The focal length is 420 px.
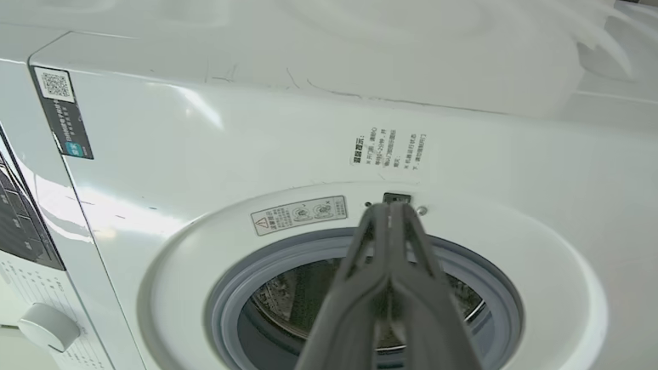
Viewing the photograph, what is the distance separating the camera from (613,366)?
0.438 metres

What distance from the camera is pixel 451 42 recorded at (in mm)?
381

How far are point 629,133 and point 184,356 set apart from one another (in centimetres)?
50.9

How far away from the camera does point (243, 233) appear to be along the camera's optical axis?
1.251 ft

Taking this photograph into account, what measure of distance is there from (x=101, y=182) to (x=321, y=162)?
16.8cm

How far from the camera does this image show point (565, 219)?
313 millimetres

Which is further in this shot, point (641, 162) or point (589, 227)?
point (589, 227)

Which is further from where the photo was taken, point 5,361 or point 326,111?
point 5,361

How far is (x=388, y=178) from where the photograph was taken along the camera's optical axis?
1.002 ft

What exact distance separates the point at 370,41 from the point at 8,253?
0.382 metres

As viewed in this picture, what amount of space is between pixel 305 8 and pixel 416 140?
0.705ft

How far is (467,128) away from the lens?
275 mm

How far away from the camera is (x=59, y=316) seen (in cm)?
46.0

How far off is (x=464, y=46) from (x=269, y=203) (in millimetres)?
226

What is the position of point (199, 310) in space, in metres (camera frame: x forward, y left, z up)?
(0.454, 0.133, -0.130)

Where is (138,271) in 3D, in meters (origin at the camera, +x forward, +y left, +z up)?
(0.397, 0.169, -0.077)

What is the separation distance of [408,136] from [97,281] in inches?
12.58

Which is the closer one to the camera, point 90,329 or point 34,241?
point 34,241

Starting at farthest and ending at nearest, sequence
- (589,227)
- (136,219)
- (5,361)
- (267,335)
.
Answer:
(5,361)
(267,335)
(136,219)
(589,227)

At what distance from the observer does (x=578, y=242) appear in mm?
326

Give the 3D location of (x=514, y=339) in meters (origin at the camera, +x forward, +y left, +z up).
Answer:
(0.448, -0.208, -0.174)

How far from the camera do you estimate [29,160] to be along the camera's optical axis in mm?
335

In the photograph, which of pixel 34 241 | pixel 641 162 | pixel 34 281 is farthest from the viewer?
pixel 34 281
